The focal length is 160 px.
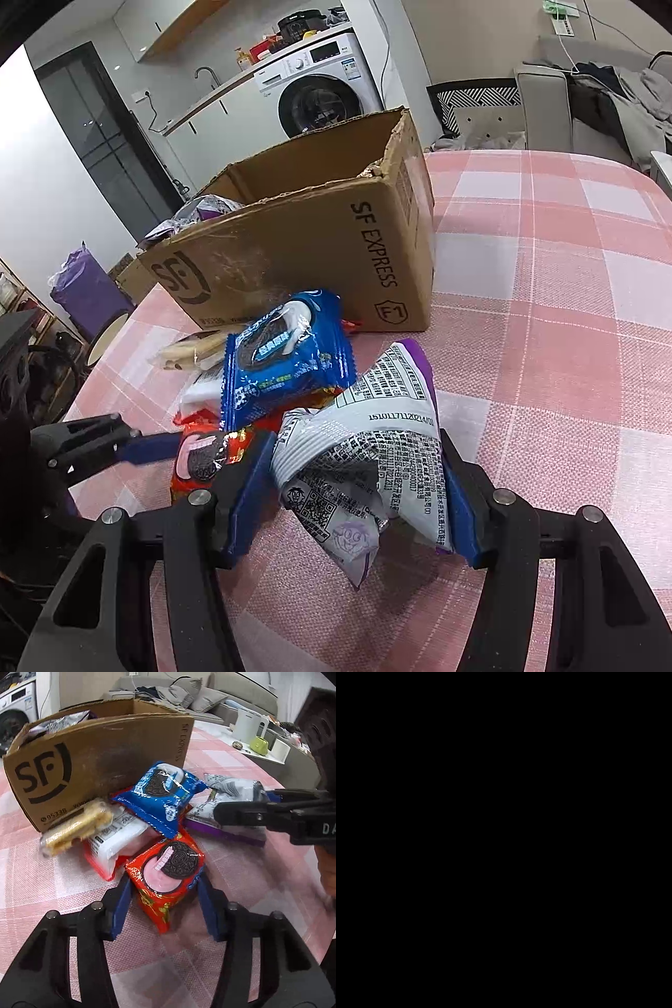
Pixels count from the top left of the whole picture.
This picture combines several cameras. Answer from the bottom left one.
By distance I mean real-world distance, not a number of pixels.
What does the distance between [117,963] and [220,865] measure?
0.566 ft

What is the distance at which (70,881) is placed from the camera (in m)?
0.17

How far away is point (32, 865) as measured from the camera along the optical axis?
16.7 centimetres

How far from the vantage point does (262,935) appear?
66 millimetres

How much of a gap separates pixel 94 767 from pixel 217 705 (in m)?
2.67

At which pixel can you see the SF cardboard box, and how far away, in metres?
(97, 757), 0.142 metres

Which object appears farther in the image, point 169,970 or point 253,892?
point 253,892

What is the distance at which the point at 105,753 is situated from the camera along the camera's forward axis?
0.14 metres

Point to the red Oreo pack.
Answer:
(167, 871)

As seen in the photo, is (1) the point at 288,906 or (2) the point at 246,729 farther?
(2) the point at 246,729

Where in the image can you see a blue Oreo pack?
[161, 796]

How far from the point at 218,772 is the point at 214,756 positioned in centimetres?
8.0

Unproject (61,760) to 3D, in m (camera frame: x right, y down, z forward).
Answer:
(-0.105, -0.078, 0.117)

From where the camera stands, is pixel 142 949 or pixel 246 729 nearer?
pixel 142 949

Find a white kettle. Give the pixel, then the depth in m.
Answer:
(250, 725), 0.854 m

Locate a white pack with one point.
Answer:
(115, 837)

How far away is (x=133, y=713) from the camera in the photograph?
9.98 inches

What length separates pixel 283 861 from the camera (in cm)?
21.6

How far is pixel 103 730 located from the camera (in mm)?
121

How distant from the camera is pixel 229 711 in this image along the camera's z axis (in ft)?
5.34

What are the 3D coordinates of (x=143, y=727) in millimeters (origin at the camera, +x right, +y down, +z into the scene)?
(-27, -125, 144)

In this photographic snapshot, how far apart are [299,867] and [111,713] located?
471mm
